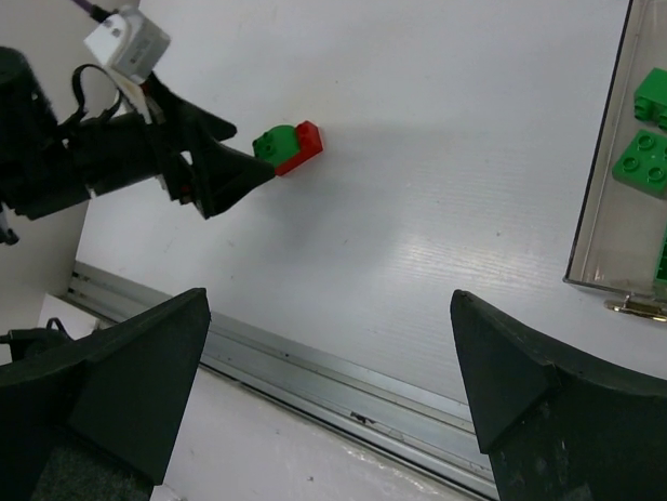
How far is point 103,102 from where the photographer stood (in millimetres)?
798

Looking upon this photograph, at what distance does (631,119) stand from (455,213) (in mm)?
140

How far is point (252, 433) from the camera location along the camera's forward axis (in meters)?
0.44

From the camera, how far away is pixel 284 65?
50.8 cm

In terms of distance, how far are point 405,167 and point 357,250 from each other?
0.297 ft

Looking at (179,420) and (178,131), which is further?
(178,131)

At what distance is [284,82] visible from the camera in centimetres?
50.3

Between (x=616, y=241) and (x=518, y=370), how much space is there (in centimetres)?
25.1

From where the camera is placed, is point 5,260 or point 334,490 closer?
point 334,490

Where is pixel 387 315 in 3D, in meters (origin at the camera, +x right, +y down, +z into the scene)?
(0.048, 0.058, 0.379)

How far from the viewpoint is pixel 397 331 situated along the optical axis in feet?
1.22

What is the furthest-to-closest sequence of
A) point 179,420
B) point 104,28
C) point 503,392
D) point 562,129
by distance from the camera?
point 562,129 → point 104,28 → point 179,420 → point 503,392

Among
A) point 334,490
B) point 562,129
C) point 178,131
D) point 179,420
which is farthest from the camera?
point 334,490

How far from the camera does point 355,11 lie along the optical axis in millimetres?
457

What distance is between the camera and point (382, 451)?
37.0cm

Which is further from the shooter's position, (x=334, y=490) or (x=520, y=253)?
(x=334, y=490)

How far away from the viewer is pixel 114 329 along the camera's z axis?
105 mm

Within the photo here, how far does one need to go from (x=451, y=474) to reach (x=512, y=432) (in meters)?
0.28

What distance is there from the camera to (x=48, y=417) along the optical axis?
0.07 m

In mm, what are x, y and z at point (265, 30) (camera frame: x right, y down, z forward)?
(-88, -282, 541)

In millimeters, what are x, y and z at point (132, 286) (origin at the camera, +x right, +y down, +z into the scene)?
(-296, 52, 631)

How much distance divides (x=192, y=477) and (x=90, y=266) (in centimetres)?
41.0

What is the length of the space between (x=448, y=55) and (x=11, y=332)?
54.9 centimetres
